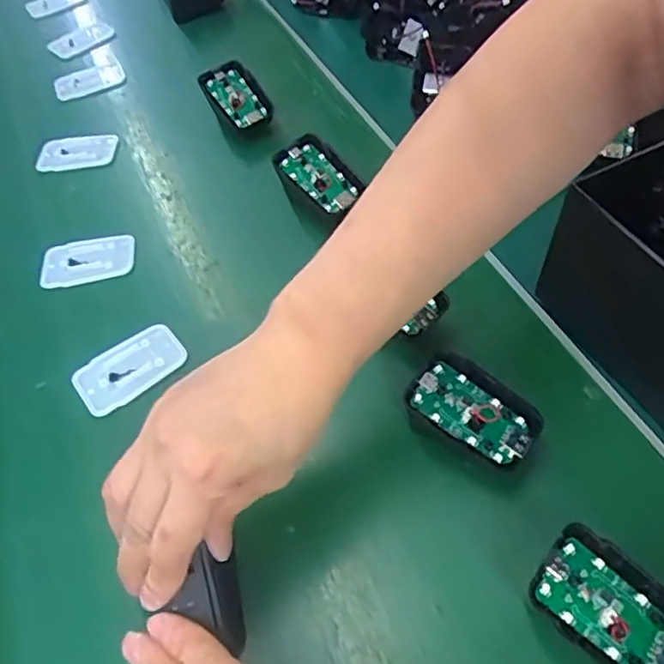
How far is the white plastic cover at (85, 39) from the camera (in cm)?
68.4
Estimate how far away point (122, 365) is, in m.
0.40
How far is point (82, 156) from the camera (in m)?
0.54
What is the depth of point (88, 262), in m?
0.46
